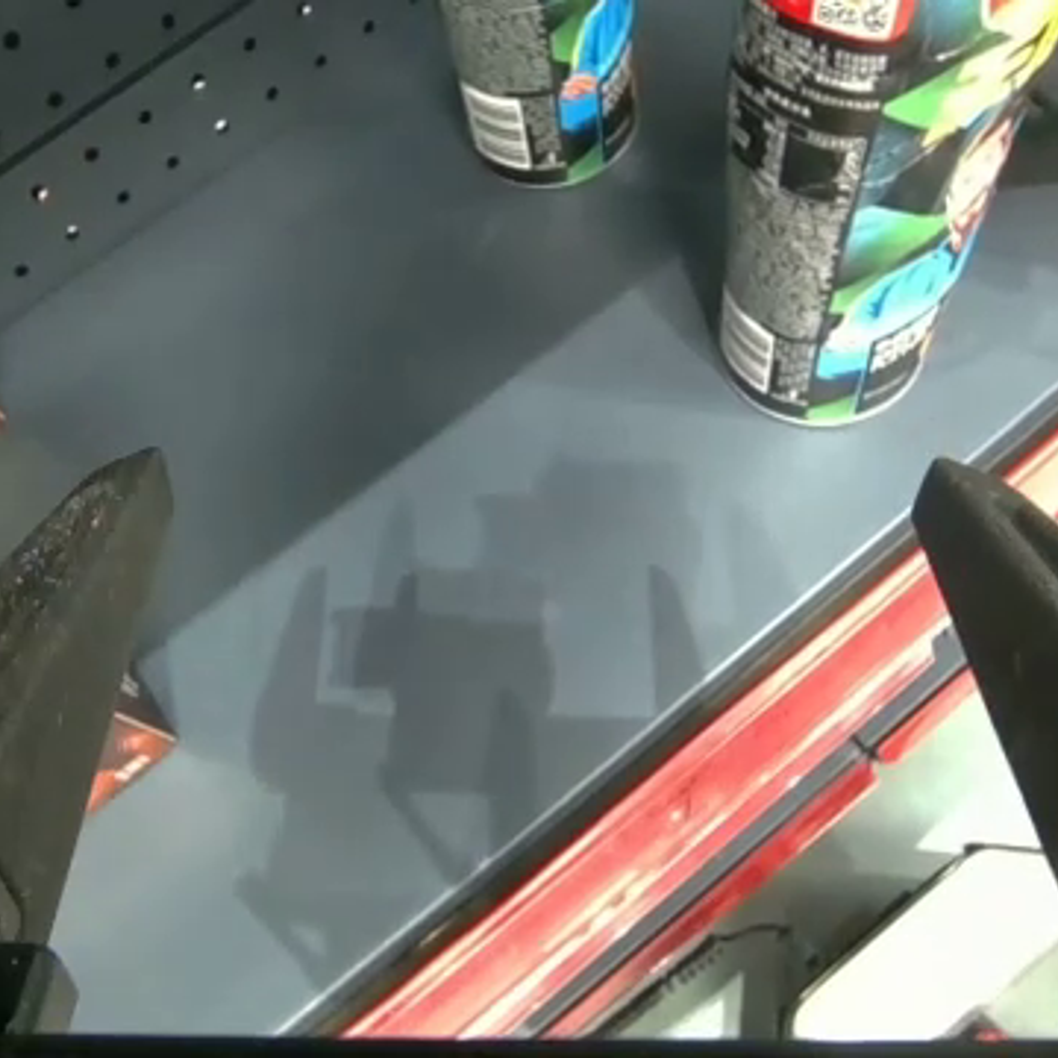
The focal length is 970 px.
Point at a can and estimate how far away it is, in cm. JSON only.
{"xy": [542, 48], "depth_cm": 30.8}
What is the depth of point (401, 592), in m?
0.32
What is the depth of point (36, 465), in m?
0.36
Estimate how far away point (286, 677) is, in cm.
31.1
